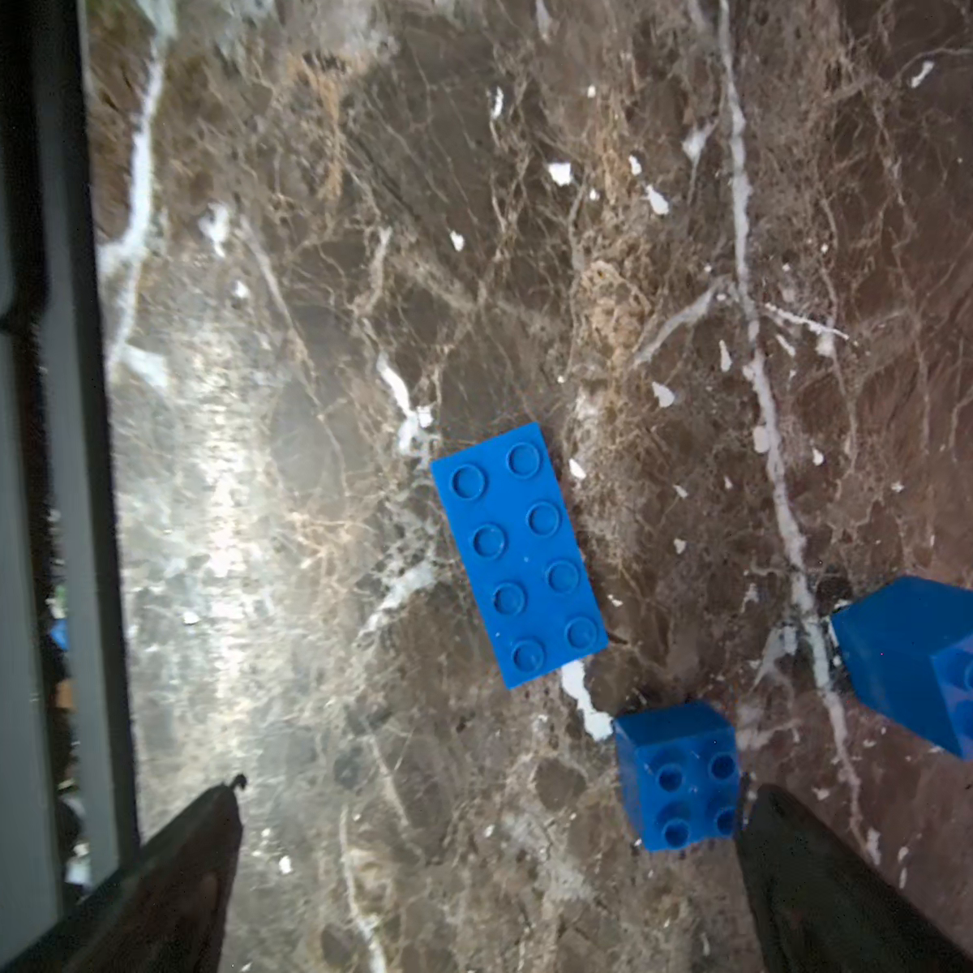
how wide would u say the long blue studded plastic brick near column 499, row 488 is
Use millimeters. 31
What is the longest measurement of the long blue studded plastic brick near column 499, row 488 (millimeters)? 62
